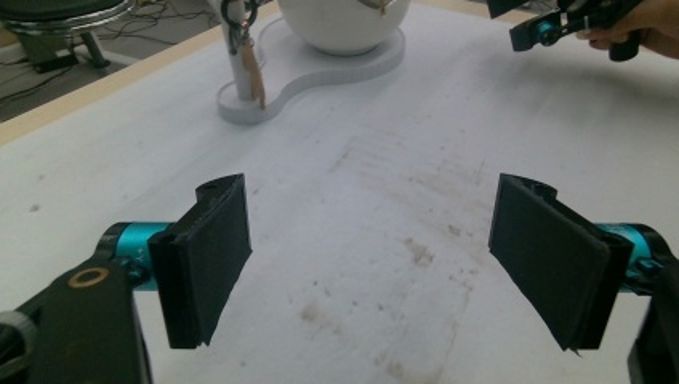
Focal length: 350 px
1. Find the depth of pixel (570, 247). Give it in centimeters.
It's 7.5 centimeters away.
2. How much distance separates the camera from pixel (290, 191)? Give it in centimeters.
It's about 24.6 centimeters away.
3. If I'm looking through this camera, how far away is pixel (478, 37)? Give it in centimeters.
Around 43.0 centimeters.
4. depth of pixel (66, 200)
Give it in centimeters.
Depth: 23.9 centimeters.
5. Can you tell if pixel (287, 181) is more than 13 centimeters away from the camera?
yes
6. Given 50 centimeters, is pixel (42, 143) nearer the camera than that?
yes
